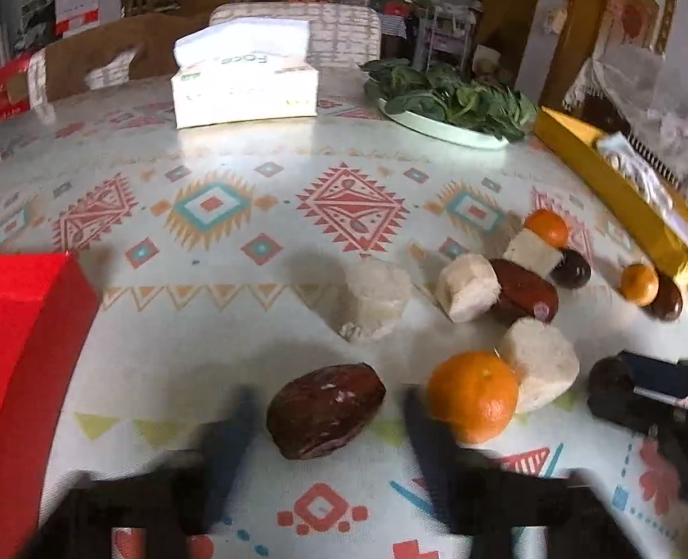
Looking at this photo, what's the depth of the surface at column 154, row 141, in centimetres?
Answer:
Approx. 27.0 centimetres.
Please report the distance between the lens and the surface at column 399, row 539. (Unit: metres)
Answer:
Approx. 0.093 metres.
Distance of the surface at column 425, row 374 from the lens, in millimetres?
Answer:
Approx. 142 millimetres.
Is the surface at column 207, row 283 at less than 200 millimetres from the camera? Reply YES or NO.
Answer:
YES.
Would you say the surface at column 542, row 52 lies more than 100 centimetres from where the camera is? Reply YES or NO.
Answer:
YES.
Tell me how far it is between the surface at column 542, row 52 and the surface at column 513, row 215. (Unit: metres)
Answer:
Approx. 2.899 metres.
